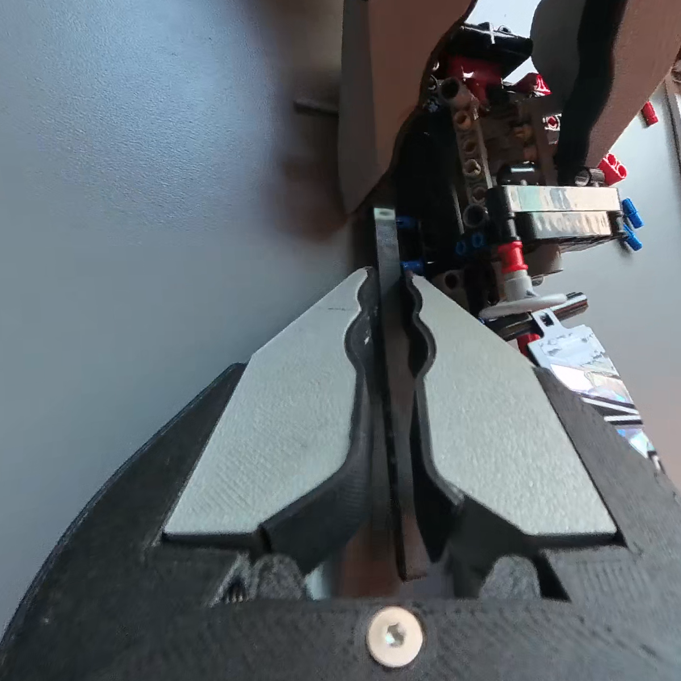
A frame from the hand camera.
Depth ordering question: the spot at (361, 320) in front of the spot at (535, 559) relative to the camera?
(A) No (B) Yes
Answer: (A)
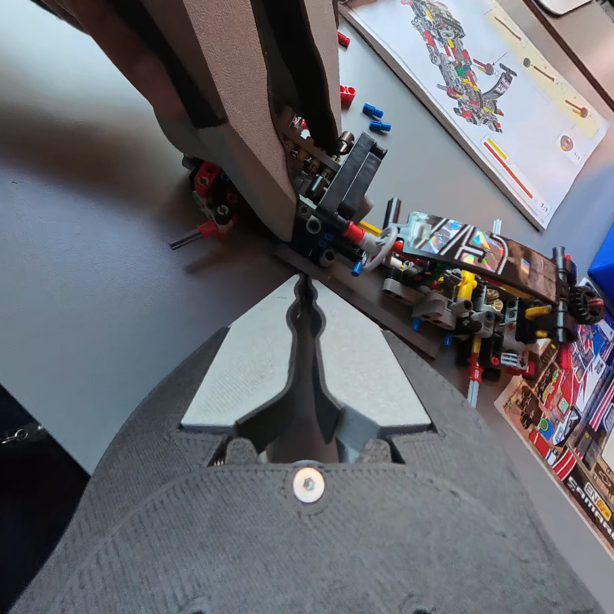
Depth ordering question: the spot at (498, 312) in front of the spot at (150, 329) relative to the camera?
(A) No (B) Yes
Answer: (A)
